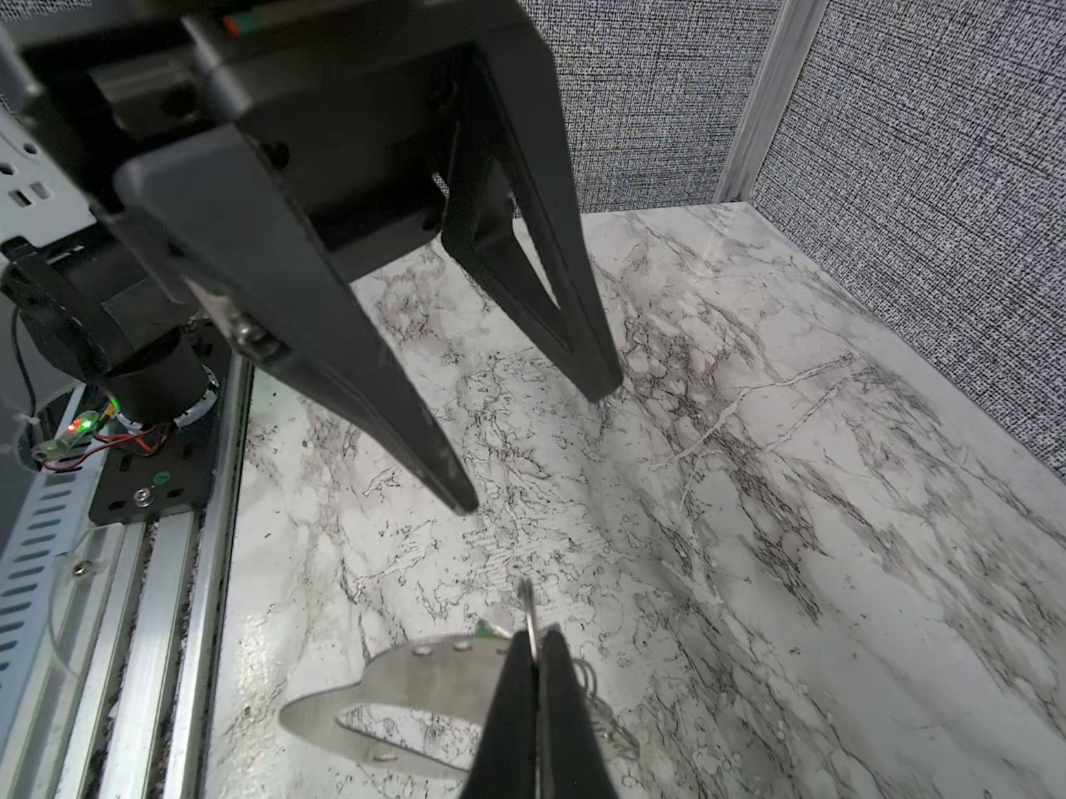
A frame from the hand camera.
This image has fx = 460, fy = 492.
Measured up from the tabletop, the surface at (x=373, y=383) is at 25.4 cm.
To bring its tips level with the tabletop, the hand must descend 22.0 cm.
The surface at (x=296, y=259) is 27.4 cm above the tabletop.
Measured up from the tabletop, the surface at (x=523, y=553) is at 0.0 cm.
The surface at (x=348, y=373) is 25.6 cm above the tabletop.
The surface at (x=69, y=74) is 29.4 cm above the tabletop.
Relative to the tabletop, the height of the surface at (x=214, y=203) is 28.2 cm.
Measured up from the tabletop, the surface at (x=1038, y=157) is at 18.4 cm.
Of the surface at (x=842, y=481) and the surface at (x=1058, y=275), the surface at (x=842, y=481) is lower.
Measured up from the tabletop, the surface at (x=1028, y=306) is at 7.9 cm.
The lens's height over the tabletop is 32.4 cm.
